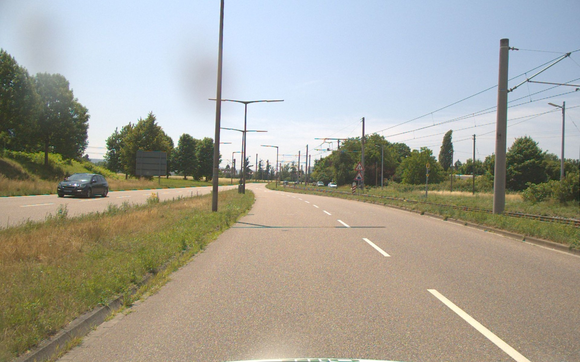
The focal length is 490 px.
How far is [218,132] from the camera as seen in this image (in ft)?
63.6

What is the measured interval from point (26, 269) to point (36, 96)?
4443cm

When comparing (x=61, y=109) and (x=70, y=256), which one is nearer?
(x=70, y=256)

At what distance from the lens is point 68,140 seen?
5387 cm

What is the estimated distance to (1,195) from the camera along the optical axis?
2605 centimetres

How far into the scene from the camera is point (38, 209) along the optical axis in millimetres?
19577

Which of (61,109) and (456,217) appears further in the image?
(61,109)

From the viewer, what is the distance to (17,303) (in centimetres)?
495

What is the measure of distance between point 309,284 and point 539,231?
25.4ft

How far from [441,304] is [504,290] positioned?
129 centimetres

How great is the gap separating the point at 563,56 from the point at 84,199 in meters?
25.2

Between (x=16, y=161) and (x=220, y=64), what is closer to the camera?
(x=220, y=64)

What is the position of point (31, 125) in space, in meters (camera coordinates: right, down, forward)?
(-24.35, -4.67, 45.18)

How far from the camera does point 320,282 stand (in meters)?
7.19

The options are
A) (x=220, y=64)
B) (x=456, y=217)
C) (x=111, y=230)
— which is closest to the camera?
(x=111, y=230)

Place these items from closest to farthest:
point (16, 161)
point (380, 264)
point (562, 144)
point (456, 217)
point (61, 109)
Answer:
point (380, 264), point (456, 217), point (562, 144), point (16, 161), point (61, 109)

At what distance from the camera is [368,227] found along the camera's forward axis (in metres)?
15.2

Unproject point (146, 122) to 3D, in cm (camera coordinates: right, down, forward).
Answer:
(-2111, -748, 6927)

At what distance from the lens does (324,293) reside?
21.4ft

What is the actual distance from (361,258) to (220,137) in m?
11.4

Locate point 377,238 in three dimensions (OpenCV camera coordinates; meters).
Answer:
(2.12, 1.47, 12.52)

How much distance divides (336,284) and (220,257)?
119 inches

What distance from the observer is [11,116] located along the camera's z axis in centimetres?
4300
